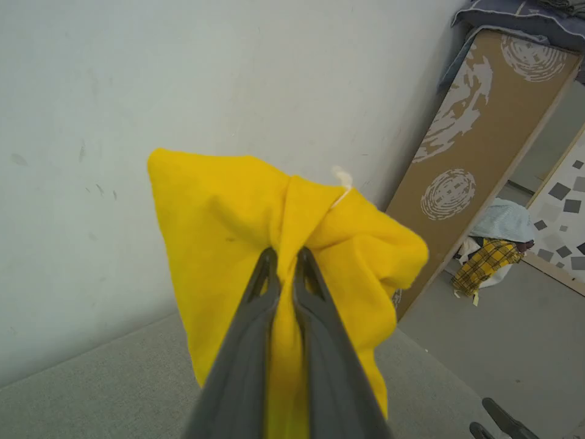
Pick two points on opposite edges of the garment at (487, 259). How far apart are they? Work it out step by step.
Actual span ≈ 26.3 cm
Edge pixels: (452, 286), (512, 242)
Span in pixels = √((512 − 452)² + (286 − 242)²) = 74 px
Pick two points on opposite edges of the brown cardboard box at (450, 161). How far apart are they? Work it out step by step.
Actual span ≈ 22.1 cm
Edge pixels: (422, 143), (497, 192)
Span in pixels = √((497 − 422)² + (192 − 143)²) = 90 px
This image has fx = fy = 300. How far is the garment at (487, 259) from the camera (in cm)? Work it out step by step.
Distance = focal length × actual span ÷ span in pixels = 300 × 26.3 ÷ 74 = 106.6 cm
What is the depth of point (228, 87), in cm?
46.2
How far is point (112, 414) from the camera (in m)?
0.342
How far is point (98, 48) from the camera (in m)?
0.322
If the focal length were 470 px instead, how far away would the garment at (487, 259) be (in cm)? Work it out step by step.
Distance = focal length × actual span ÷ span in pixels = 470 × 26.3 ÷ 74 = 167.0 cm
